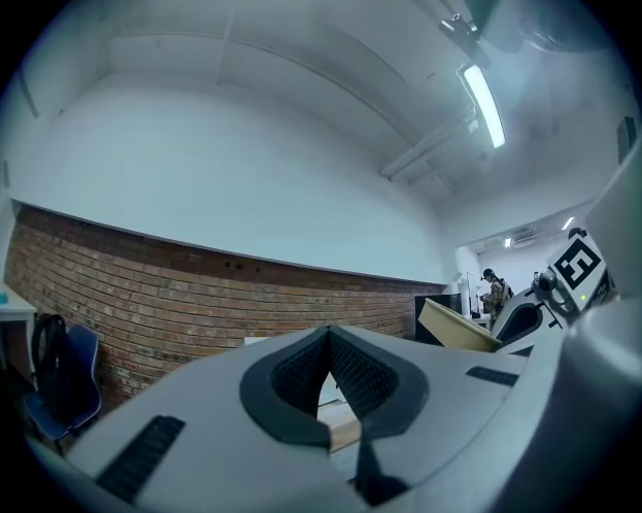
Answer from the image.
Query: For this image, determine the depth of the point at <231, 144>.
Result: It's roughly 92.7 centimetres from the lens.
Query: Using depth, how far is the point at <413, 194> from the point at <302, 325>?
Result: Roughly 291.1 centimetres in a straight line.
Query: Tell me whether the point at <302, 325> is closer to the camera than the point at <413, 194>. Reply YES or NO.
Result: YES
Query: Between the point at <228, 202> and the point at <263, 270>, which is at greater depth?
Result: The point at <263, 270> is the farther one.
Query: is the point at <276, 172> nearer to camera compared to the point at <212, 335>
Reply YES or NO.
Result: NO
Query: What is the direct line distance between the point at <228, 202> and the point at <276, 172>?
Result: About 45.4 centimetres.
